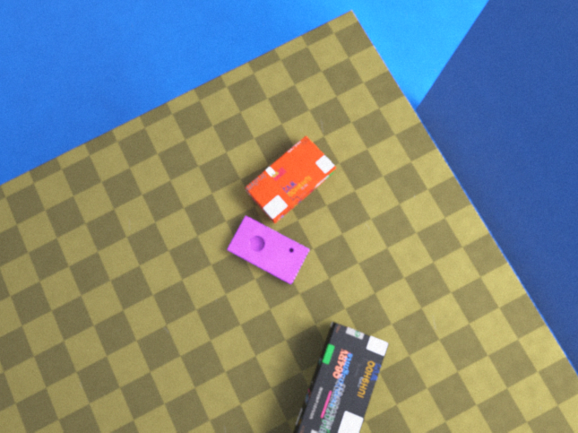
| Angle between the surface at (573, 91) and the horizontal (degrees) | 90 deg |
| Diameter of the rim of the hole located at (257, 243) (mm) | 17mm |
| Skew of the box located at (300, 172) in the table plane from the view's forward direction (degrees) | 48 deg |
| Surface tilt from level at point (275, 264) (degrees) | 0 deg |
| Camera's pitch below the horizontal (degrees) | 81 deg |
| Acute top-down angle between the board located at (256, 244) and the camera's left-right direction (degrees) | 28 deg |
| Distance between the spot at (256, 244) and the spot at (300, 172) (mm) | 91mm |
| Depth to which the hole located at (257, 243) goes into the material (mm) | 6mm |
